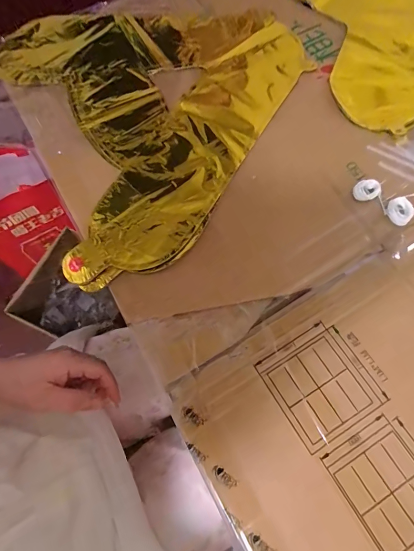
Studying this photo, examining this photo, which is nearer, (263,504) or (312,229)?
(263,504)

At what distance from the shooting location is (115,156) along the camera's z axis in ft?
1.280

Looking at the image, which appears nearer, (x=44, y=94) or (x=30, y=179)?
(x=44, y=94)

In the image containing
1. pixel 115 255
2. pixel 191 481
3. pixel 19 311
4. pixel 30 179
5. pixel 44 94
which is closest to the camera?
pixel 115 255

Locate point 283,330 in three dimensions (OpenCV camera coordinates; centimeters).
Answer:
(7.0, 5.0, 31.8)

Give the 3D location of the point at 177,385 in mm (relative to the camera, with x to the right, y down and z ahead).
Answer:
(-26, 97, 312)

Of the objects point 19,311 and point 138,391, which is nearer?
point 138,391

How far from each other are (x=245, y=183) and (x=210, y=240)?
3.03 inches

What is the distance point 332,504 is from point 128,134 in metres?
0.408

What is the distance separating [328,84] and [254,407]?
37.7 centimetres

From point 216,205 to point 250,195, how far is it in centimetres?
3.8

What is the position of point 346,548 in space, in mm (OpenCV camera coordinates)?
(103, 201, 263)

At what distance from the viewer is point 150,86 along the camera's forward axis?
421 millimetres

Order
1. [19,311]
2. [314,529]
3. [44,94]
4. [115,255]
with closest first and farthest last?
[314,529] < [115,255] < [44,94] < [19,311]

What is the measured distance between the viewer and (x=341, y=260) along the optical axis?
0.340 metres

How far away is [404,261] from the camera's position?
33.5 centimetres

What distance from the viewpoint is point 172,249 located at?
1.132 ft

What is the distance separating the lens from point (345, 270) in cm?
33.6

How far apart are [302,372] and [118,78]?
40.0cm

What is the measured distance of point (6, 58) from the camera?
463 mm

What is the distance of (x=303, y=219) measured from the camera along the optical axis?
0.353 metres

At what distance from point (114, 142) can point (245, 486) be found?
36.5 cm

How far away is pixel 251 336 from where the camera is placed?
318 millimetres
